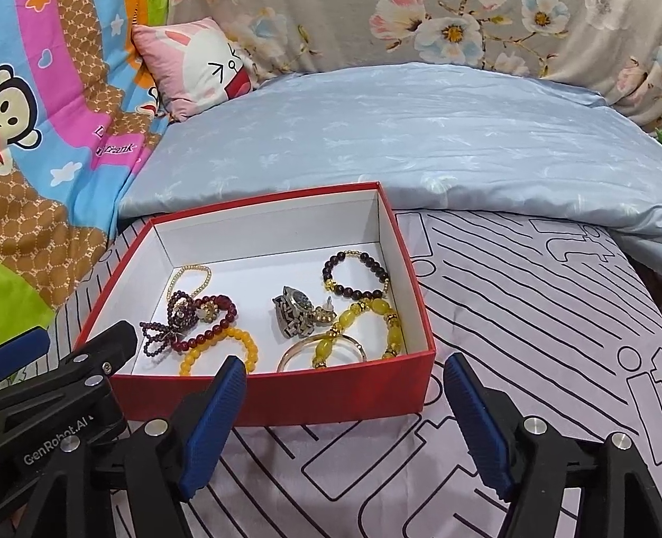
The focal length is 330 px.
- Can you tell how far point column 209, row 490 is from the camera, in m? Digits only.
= 0.157
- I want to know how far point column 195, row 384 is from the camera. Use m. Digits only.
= 0.149
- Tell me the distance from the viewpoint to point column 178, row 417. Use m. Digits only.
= 0.077
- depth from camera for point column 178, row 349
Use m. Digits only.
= 0.236
